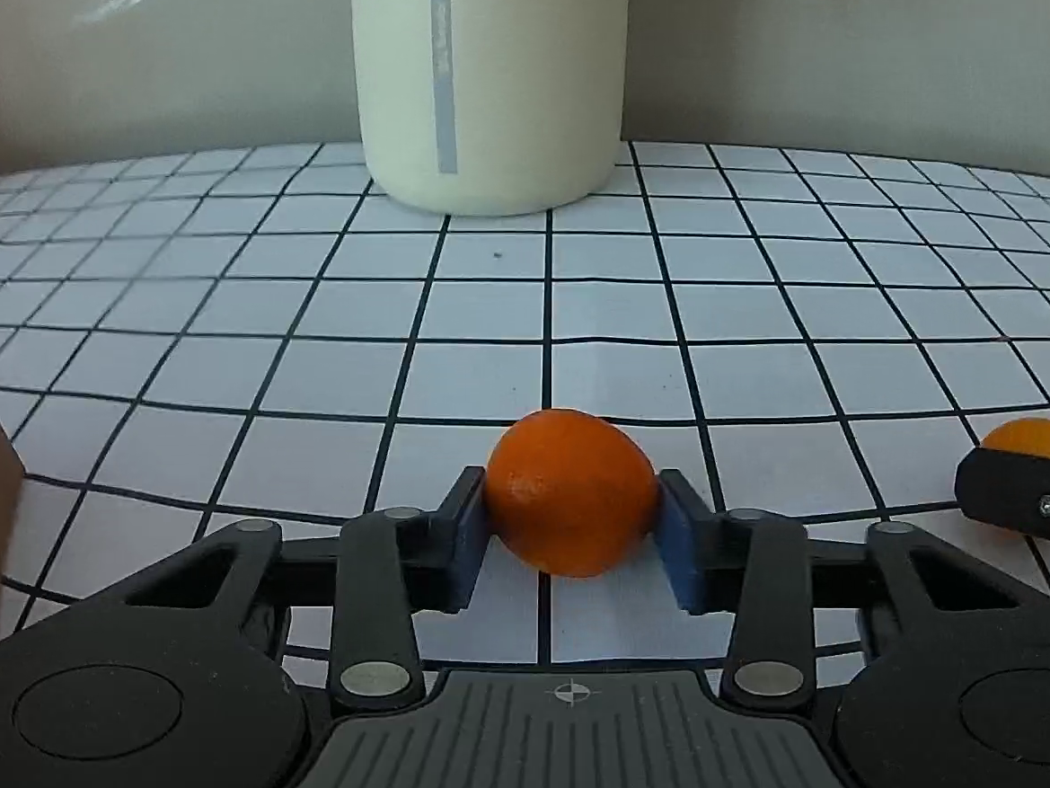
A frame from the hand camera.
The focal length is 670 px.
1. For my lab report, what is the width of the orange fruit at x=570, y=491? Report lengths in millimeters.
About 36mm.
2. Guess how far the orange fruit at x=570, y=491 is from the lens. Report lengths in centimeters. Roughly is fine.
It's roughly 13cm from the lens.
